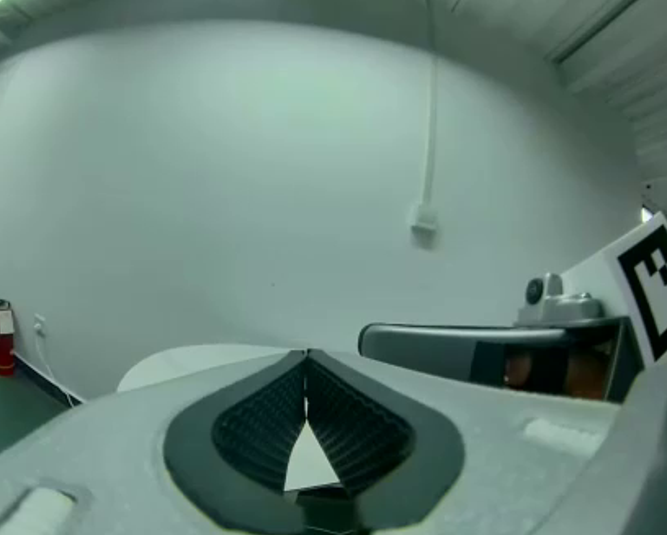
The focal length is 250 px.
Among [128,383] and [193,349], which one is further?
[193,349]

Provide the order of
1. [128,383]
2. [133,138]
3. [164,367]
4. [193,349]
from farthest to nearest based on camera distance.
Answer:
1. [133,138]
2. [193,349]
3. [164,367]
4. [128,383]

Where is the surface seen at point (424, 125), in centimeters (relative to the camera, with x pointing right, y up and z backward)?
(38.9, 58.0, -89.7)

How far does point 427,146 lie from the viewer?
908 mm

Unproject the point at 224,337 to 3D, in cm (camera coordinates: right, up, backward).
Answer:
(-41.9, -28.4, -90.8)

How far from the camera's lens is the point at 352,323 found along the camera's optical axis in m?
0.948

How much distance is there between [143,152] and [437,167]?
1248mm

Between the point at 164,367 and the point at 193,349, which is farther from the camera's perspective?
the point at 193,349

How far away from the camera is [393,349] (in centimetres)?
13.0

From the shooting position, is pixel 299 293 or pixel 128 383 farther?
pixel 299 293

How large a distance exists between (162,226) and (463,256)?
1.229m

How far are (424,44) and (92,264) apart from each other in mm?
1854

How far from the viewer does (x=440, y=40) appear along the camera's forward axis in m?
0.862

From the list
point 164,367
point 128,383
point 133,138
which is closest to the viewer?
point 128,383

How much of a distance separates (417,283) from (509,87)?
1111mm

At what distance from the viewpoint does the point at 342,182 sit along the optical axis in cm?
89.0

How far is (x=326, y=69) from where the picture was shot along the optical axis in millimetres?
835

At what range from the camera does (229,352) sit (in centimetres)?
74.4

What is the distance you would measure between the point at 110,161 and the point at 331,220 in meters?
1.033

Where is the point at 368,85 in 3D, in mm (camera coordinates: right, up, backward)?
(160, 747, -859)

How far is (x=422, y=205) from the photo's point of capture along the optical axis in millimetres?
892

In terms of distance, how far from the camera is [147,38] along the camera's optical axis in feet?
2.372

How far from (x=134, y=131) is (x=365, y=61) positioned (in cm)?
107.4
